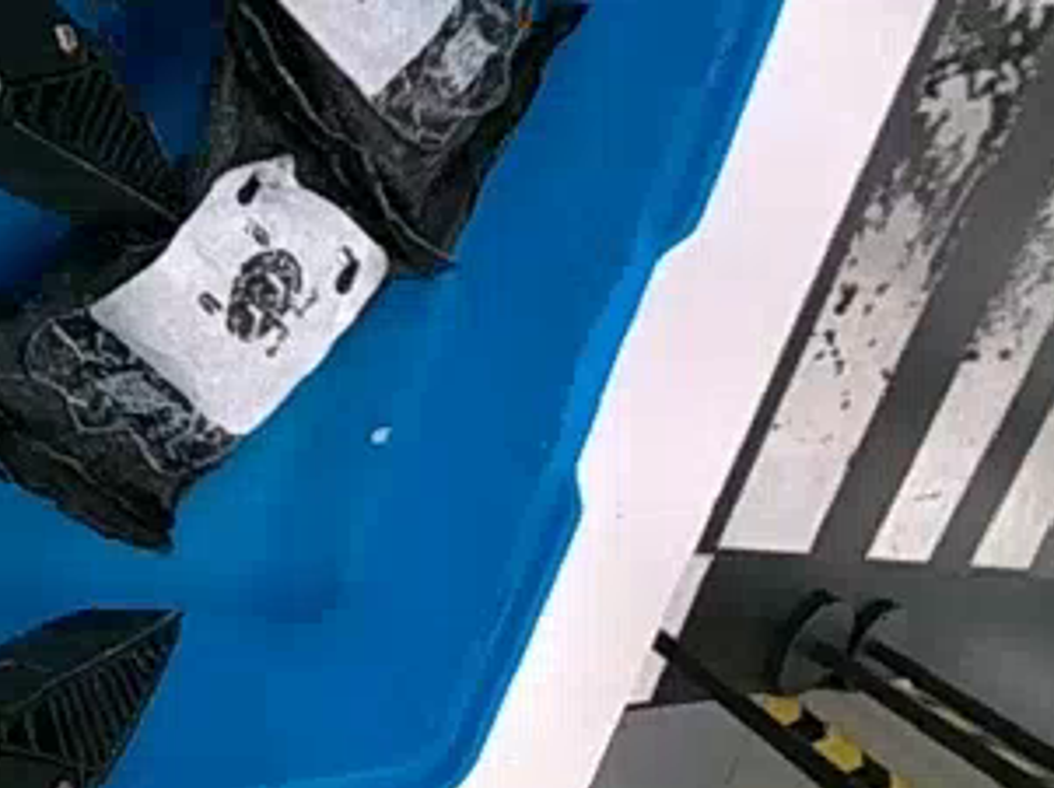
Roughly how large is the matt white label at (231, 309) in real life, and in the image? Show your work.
True size ≈ 6.2 cm
Endpoints: (165, 378), (331, 207)
Apparent size = √((331 - 165)² + (378 - 207)²) = 238 px
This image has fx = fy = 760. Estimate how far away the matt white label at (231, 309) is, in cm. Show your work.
Depth = focal length × true size / apparent size = 760 × 6.2 / 238 = 19.8 cm
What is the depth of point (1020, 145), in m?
1.82
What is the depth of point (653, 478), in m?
0.37
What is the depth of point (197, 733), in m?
0.23
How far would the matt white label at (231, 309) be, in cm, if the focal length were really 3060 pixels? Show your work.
Depth = focal length × true size / apparent size = 3060 × 6.2 / 238 = 79.7 cm
